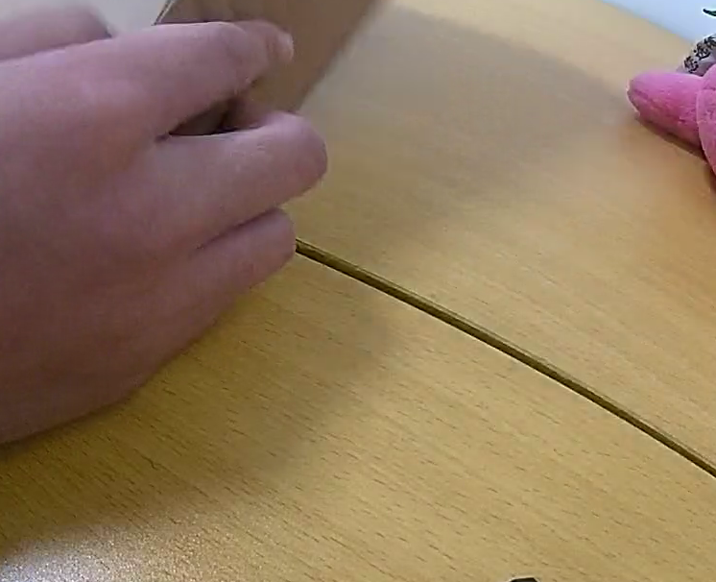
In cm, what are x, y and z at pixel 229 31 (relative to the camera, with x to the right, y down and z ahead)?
(-2.6, -6.0, 12.3)

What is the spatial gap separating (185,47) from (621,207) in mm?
202

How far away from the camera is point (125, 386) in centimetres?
12.9

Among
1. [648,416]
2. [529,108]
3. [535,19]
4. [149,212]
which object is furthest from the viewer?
[535,19]

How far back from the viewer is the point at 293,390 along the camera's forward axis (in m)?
0.14

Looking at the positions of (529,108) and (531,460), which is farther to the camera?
(529,108)

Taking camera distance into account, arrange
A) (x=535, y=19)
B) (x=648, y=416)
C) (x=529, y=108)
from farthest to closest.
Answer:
(x=535, y=19) → (x=529, y=108) → (x=648, y=416)

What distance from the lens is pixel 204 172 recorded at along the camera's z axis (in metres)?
0.12

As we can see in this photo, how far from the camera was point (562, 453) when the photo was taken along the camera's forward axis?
0.466ft

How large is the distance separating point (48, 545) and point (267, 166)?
97mm

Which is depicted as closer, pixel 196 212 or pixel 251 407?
pixel 196 212

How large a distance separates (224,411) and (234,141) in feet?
0.21

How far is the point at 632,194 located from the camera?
258 mm

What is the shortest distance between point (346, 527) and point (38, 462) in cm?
7.2

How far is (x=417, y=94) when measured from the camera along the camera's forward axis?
0.29 metres

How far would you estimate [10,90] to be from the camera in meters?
0.08

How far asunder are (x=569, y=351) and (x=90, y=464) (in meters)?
0.14

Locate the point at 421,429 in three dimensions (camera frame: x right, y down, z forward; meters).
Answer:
(0.016, 0.033, 0.141)

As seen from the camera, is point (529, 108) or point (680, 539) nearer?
point (680, 539)

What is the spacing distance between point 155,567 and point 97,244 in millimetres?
65

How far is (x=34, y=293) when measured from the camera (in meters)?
0.10

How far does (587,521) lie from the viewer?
128 mm

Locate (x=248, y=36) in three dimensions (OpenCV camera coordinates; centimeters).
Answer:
(-2.3, -6.1, 12.9)
